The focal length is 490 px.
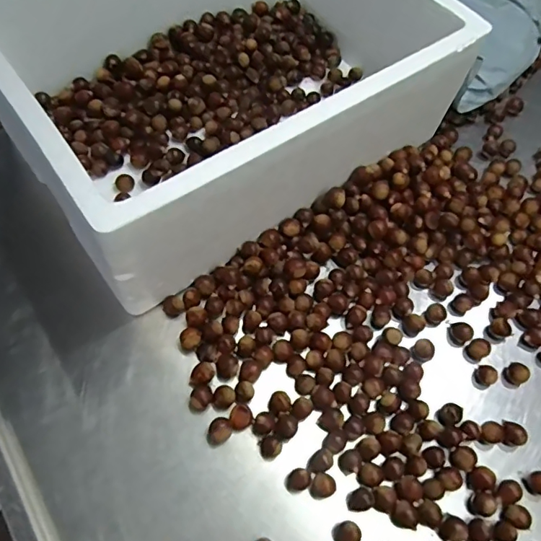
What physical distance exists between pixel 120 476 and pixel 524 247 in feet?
1.801

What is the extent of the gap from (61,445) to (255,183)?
329 mm

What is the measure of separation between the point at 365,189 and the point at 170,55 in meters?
0.337

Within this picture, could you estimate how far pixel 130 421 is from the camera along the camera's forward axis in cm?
50.5

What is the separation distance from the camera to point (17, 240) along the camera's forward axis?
0.592m

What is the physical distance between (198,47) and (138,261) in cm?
37.9

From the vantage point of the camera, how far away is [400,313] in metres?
0.580

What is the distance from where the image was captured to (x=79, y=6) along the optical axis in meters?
0.594

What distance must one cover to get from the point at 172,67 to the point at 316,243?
33.0 cm

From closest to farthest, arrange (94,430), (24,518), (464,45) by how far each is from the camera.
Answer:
1. (24,518)
2. (94,430)
3. (464,45)

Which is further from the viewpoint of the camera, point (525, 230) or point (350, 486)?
point (525, 230)

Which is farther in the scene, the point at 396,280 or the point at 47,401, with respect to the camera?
the point at 396,280

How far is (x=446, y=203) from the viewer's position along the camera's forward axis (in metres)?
0.651

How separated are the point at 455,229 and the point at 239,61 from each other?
0.379 metres

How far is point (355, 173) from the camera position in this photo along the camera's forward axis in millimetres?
622

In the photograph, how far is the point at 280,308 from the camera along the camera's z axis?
56.7 centimetres

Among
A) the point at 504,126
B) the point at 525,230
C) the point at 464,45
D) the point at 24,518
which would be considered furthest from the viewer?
the point at 504,126

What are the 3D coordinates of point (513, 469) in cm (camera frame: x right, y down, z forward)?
(25.2, 20.7, 51.7)

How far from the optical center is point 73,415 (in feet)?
1.640

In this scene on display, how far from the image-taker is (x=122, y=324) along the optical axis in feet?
1.800

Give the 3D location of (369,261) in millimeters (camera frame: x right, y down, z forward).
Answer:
(122, -11, 606)

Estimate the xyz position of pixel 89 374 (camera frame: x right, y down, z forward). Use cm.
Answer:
(-19.7, 11.3, 52.2)
